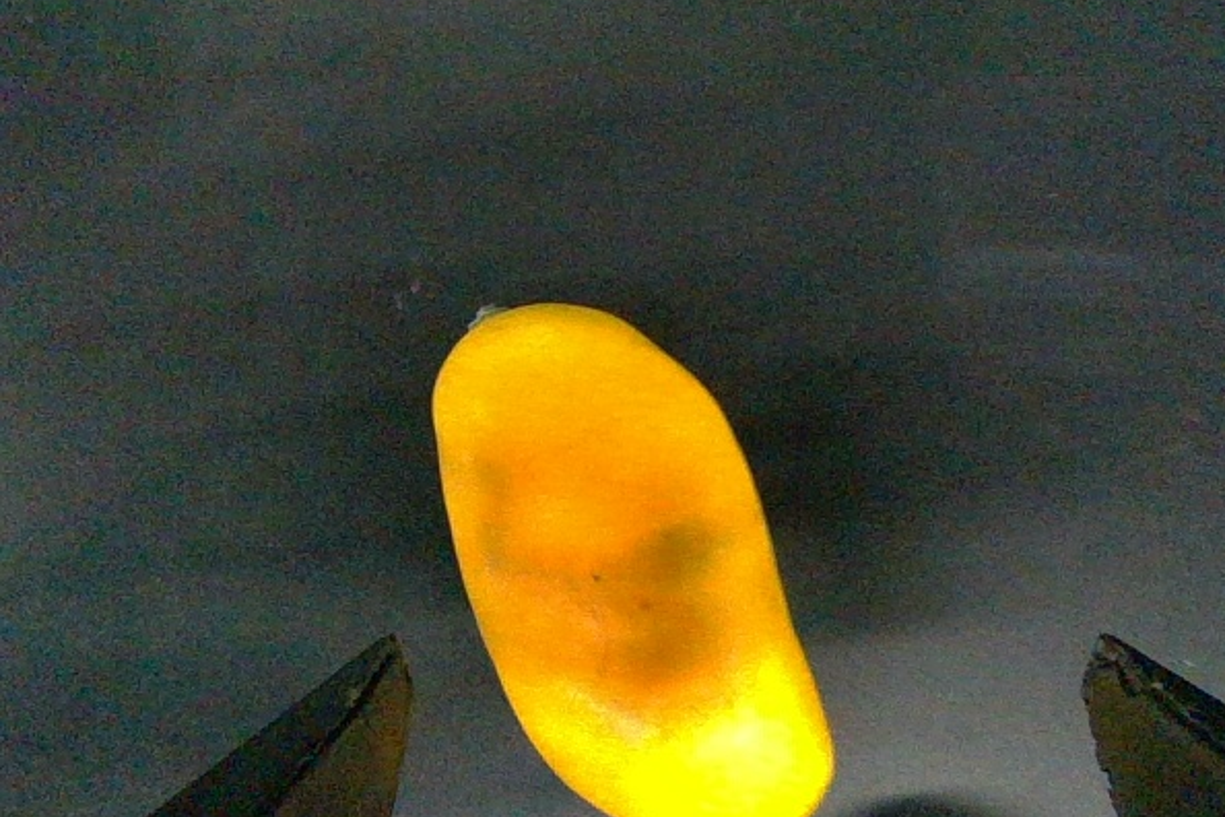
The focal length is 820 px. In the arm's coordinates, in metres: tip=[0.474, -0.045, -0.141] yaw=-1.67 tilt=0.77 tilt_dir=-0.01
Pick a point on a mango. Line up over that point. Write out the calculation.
Mango: at (619, 564)
Where the gripper would land: (724, 662)
Gap right in the image: about -0.020 m
Gap up in the image: about 0.017 m
Image right, in the arm's axes = (cos(yaw), sin(yaw)) = (cos(-1.67), sin(-1.67)) = (-0.099, -0.995)
Image up, in the arm's axes = (-sin(yaw), cos(yaw)) = (0.995, -0.099)
Move = gap right * image right + gap up * image up = -0.020 * (-0.099, -0.995) + 0.017 * (0.995, -0.099) = (0.019, 0.018) m
Target = tip + move = (0.474, -0.045) + (0.019, 0.018) = (0.493, -0.027) m
Distance to move = sqrt(0.019^2 + 0.018^2) = 0.026 m
Lined up already (within 0.02 m)? 0.026 >= 0.02, so no
